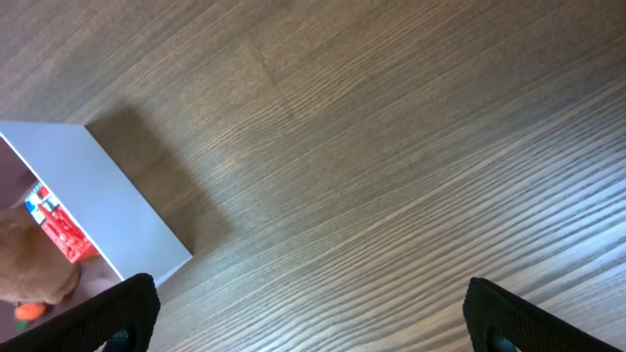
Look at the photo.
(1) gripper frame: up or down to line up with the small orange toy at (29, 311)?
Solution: Down
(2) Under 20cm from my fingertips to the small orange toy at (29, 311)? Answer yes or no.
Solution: No
